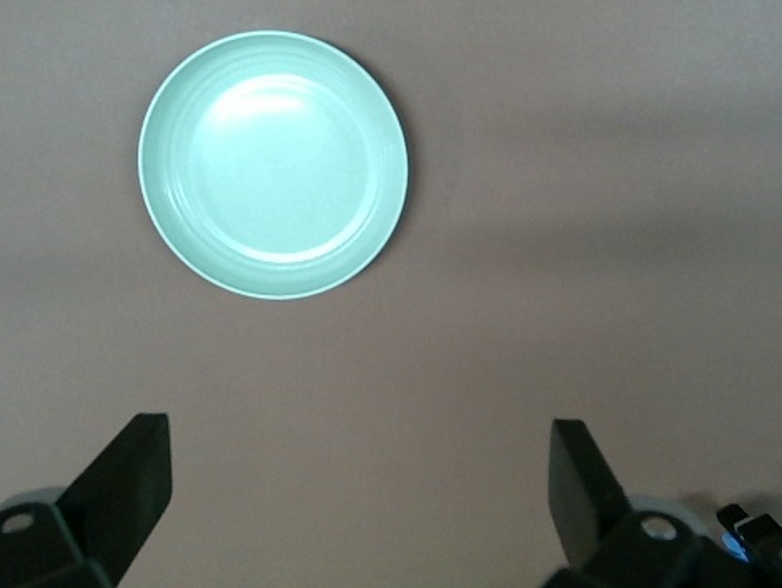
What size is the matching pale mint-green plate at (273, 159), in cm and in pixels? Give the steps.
Real size ≈ 19.8 cm
Edge pixels: (138, 164), (406, 164)
Apparent size = 406 - 138 = 268 px
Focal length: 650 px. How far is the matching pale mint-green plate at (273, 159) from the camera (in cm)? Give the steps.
Depth = focal length · real size / apparent size = 650 · 19.8 / 268 = 48.0 cm
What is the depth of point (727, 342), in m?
0.524
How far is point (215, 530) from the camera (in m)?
0.567
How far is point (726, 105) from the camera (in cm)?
48.6
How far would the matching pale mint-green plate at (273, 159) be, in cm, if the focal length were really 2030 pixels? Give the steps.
Depth = focal length · real size / apparent size = 2030 · 19.8 / 268 = 150.0 cm
